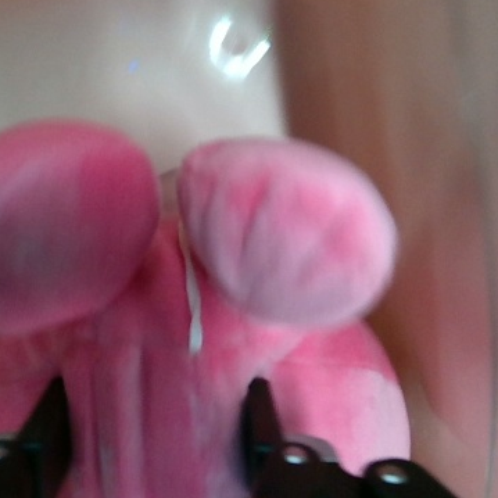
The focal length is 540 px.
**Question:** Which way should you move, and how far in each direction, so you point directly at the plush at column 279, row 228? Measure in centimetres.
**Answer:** right: 3.4 / up: 5.6

